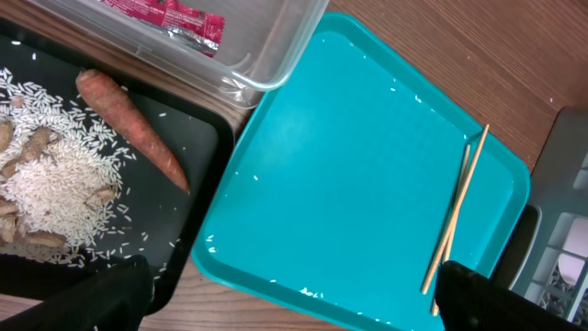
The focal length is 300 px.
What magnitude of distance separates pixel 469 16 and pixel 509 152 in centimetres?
18.8

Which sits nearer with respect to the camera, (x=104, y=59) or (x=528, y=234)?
(x=104, y=59)

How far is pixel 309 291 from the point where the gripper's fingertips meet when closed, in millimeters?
277

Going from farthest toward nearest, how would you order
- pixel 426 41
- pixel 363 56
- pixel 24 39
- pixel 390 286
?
pixel 390 286 → pixel 426 41 → pixel 363 56 → pixel 24 39

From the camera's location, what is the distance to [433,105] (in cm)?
36.6

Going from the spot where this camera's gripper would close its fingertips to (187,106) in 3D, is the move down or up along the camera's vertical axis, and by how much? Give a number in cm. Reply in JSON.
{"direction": "up", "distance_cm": 8.9}

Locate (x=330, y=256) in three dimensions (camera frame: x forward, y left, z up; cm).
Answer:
(35.1, -4.1, -10.6)

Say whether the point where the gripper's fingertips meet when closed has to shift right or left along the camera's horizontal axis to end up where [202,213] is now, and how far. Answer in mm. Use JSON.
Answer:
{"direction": "left", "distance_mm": 89}

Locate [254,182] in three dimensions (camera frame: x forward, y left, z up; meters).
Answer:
(0.309, 0.043, -0.016)

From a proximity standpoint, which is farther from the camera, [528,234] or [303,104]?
[528,234]

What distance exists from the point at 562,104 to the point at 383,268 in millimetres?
380

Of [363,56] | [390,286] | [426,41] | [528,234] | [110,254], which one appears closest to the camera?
[110,254]

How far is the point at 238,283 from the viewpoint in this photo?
307 millimetres

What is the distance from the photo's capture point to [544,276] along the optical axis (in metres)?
0.396

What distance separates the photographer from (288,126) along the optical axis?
1.027ft

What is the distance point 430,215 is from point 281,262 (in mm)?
207

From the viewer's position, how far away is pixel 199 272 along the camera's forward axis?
30.4 cm

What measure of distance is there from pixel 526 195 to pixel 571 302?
0.143 metres

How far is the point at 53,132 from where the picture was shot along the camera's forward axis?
9.65 inches

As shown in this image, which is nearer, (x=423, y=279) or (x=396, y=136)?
(x=396, y=136)

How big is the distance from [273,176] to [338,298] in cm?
17.5

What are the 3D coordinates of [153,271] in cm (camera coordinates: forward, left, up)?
(28.6, 13.7, -10.1)

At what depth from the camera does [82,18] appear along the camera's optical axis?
0.239 metres

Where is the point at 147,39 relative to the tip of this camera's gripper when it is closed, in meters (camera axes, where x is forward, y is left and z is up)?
(0.112, 0.103, 0.123)

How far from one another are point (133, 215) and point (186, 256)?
0.061 meters

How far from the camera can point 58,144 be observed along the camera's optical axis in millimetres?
247

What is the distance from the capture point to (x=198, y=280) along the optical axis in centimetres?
30.5
